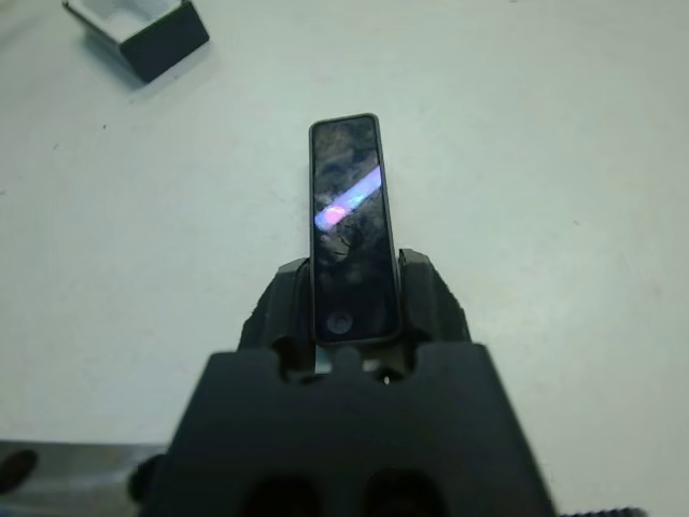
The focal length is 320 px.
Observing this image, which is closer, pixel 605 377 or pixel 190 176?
pixel 605 377

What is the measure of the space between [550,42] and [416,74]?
6.1 centimetres

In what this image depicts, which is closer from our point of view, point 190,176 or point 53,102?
point 190,176

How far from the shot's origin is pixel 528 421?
88 millimetres

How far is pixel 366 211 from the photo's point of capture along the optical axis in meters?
0.11

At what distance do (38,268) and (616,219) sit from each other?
22.8 centimetres

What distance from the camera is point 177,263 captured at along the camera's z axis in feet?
0.41

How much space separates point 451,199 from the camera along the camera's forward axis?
0.390 ft

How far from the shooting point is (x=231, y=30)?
181mm

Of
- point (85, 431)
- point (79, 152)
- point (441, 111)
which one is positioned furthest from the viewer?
point (79, 152)

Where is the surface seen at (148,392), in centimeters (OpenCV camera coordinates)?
(-7.0, 3.9, 10.8)

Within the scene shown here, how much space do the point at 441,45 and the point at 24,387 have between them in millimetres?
227

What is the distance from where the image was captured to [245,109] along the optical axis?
151 millimetres

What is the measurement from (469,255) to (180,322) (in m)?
0.10

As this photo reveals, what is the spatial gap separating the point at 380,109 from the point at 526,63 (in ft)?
0.22

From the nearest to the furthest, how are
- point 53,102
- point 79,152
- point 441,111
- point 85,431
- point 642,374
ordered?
point 642,374 < point 85,431 < point 441,111 < point 79,152 < point 53,102

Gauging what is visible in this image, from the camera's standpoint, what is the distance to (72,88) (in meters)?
0.19

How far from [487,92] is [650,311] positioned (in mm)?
103

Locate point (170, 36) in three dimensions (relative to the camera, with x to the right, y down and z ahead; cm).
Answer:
(-10.0, -13.0, 17.0)

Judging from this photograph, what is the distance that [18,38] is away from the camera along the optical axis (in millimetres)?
245

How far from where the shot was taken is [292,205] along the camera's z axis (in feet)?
0.41

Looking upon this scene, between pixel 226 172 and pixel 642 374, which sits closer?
pixel 642 374

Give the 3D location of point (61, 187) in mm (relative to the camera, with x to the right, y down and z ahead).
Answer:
(-144, -43, 153)
